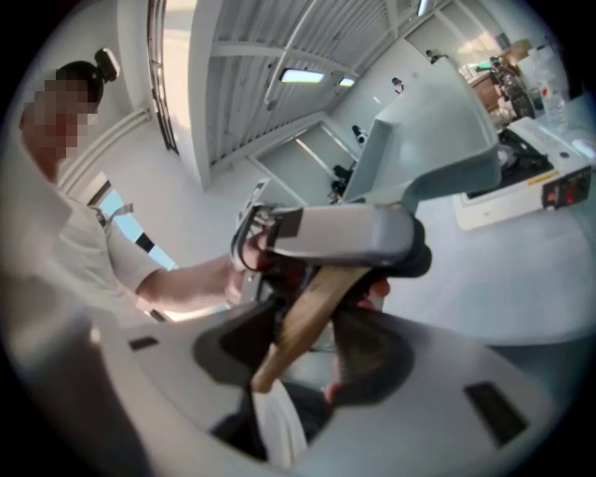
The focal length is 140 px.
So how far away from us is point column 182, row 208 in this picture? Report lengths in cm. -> 194.8 cm.
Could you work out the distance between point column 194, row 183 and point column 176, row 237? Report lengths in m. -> 0.989 m.
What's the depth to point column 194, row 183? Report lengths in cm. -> 208.4 cm.
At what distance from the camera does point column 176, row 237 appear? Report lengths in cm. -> 183.9 cm.
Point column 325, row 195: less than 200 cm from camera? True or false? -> False.
